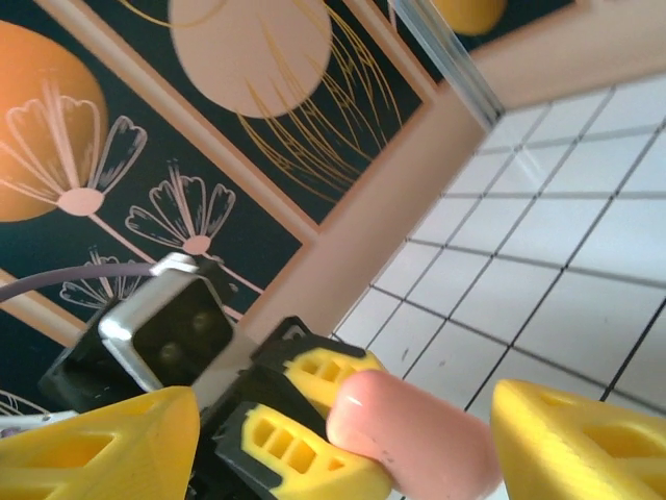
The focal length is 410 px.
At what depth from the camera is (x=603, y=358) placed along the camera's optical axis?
1.092ft

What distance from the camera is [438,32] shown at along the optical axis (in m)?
0.732

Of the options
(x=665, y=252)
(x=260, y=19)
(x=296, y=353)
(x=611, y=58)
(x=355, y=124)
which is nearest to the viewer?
(x=296, y=353)

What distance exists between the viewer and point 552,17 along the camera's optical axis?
58.9 centimetres

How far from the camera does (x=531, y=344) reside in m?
0.390

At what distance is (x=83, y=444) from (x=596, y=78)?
765 mm

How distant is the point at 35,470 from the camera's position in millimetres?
60

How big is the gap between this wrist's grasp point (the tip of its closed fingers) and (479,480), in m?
0.064

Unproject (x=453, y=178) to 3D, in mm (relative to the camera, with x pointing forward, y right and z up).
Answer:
(727, 213, 134)

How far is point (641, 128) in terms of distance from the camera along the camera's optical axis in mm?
473

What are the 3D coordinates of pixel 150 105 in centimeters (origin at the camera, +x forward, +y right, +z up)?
(60.4, -27.0, 22.0)

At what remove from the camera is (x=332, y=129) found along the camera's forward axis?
2.335 ft

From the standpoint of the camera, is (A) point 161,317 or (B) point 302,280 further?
(B) point 302,280

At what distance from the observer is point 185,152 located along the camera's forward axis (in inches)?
24.83

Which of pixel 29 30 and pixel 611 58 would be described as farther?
pixel 611 58

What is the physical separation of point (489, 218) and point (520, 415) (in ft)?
1.753

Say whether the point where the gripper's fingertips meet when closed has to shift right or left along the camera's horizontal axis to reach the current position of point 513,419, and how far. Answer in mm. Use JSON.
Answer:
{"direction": "right", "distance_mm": 34}

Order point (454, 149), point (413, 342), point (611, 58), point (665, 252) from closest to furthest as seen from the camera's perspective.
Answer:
point (665, 252) < point (413, 342) < point (611, 58) < point (454, 149)

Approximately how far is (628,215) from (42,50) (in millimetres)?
738

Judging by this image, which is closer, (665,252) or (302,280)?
(665,252)

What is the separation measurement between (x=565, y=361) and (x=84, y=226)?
625 millimetres

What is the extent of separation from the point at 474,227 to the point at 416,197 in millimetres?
213

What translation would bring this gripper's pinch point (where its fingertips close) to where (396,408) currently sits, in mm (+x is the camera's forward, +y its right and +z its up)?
(40, 19, -16)

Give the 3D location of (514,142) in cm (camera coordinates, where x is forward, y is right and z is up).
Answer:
(65.6, 29.2, 18.0)

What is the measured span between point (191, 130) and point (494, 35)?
51.9 centimetres

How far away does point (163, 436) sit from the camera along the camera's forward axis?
0.078 m

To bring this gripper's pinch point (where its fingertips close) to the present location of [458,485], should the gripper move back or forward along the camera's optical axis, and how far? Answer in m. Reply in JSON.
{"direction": "forward", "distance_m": 0.033}
